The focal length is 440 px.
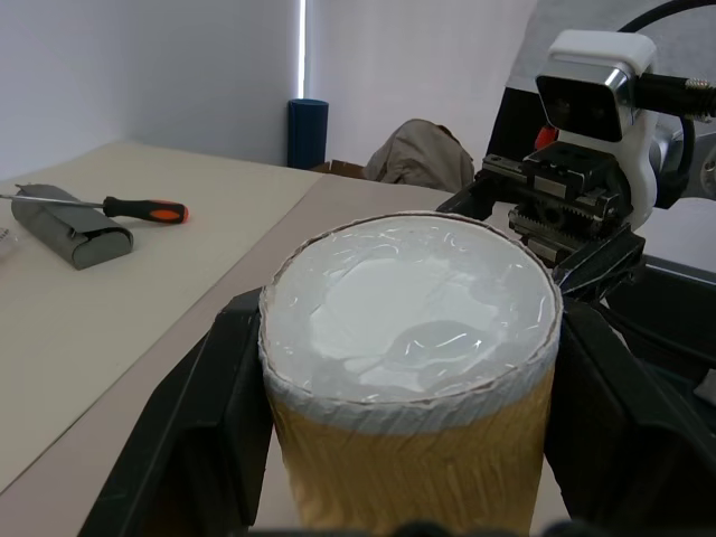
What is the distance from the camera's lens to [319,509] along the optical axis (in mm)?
72

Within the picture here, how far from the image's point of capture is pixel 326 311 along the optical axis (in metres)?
0.076

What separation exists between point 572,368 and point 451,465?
25 mm

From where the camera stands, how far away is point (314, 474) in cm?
6.9

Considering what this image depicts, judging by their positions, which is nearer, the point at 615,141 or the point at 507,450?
the point at 507,450

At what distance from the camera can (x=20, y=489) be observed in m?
0.242

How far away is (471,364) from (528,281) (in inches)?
0.83

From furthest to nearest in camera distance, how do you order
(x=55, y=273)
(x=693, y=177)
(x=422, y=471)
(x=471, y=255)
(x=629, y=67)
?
(x=55, y=273) > (x=693, y=177) > (x=629, y=67) > (x=471, y=255) > (x=422, y=471)

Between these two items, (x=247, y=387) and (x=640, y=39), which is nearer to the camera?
(x=247, y=387)

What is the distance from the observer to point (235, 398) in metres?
0.061

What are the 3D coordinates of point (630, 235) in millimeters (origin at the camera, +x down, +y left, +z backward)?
(-17, -127, -204)

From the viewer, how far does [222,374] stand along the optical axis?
0.065 meters

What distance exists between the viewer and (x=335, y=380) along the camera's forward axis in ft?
0.209

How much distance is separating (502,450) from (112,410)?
0.301 metres

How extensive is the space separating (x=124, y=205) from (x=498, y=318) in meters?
0.532

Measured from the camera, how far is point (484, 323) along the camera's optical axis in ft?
0.230

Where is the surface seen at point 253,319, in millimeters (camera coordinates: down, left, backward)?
(9, 19, -79)

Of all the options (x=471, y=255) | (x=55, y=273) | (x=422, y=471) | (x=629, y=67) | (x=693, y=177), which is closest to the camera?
(x=422, y=471)

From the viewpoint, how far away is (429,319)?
0.239 ft

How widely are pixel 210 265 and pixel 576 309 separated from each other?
433 mm

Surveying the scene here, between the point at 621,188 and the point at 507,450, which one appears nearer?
the point at 507,450

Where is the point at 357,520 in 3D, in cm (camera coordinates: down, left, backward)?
(4.0, 0.0, -6.9)
